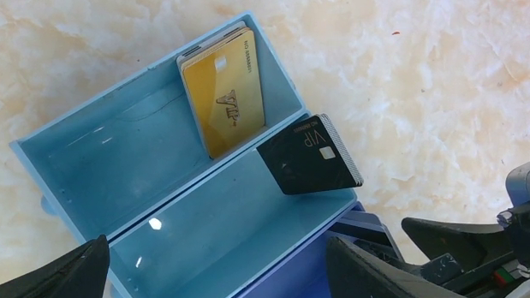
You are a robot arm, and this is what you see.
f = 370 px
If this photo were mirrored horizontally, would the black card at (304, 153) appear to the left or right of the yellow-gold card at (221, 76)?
left
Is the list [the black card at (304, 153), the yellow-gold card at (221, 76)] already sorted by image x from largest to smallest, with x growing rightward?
yes
